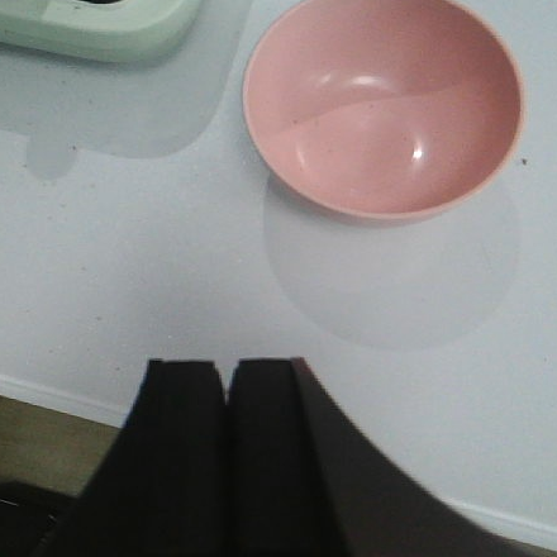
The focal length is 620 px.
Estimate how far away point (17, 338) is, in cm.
33.3
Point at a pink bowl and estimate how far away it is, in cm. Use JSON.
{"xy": [384, 99], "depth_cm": 35.7}
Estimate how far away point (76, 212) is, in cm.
35.8
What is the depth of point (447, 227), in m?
0.341
